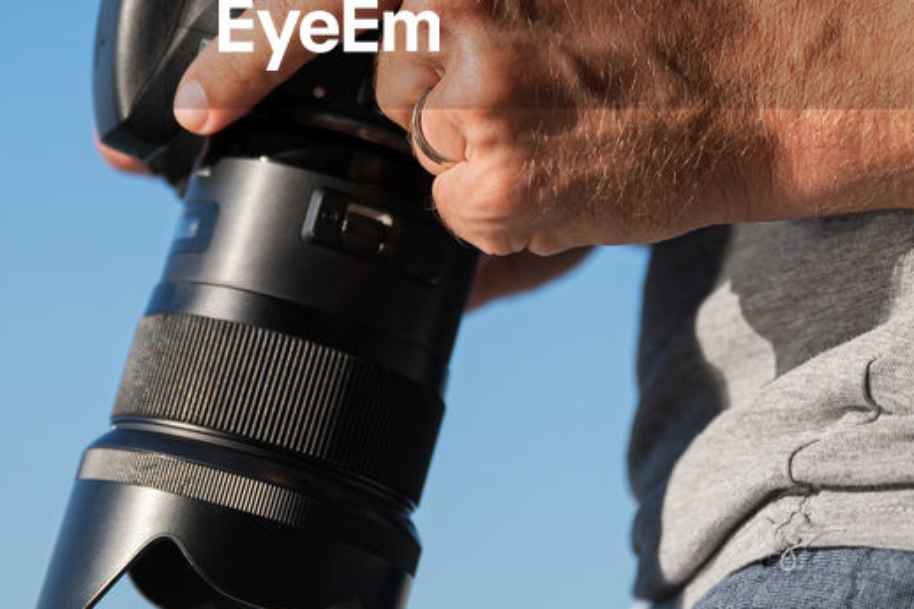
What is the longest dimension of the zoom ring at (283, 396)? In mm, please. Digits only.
80
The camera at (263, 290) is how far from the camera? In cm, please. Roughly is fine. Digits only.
60
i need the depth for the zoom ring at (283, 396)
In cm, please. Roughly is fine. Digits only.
59
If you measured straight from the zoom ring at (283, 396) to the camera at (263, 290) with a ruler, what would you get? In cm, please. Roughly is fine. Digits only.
3
